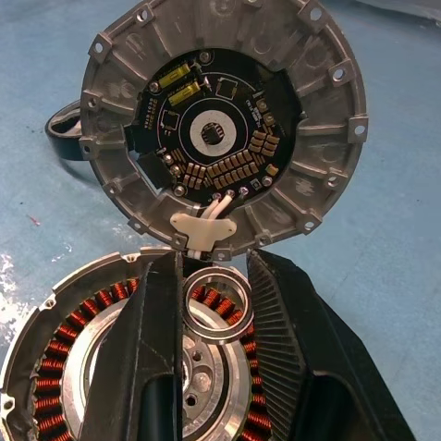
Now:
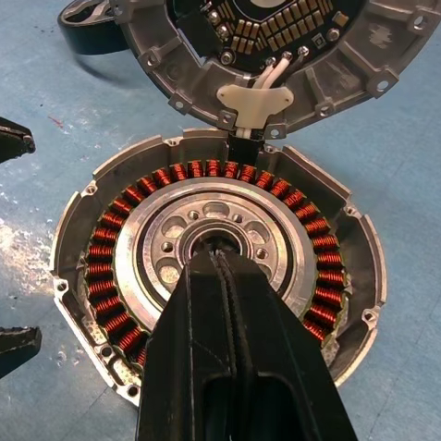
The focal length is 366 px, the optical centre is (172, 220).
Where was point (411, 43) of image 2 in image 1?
[330, 195]
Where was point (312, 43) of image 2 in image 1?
[250, 186]
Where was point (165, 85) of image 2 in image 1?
[126, 208]
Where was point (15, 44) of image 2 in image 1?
[5, 143]
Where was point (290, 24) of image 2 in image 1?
[231, 170]
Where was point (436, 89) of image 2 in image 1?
[380, 204]
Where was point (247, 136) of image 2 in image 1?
[197, 257]
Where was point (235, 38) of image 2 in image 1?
[186, 176]
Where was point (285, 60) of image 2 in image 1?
[228, 197]
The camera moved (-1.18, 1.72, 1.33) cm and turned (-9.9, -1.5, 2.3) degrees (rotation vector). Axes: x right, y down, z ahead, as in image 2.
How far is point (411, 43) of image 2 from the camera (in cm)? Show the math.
Match in image 1: (330, 195)
Lens distortion: too large to triangulate
Depth ≈ 9.4 cm
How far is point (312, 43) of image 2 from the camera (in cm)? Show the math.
Match in image 1: (250, 186)
Lens distortion: small
With the camera's turn undone = (250, 186) rotated by (9.9, 1.5, -2.3) degrees = (260, 117)
Parallax in y = 117 − 43 = 74 px
Pixels from centre = 117 − 220 = -103 px
Depth = (focal length × move down − pixels from centre × move ahead) / parallax = (366 × 1.72 − (-103) × 1.33) / 74 = (629.52 − (-136.99)) / 74 = 766.51 / 74 = 10.4 cm
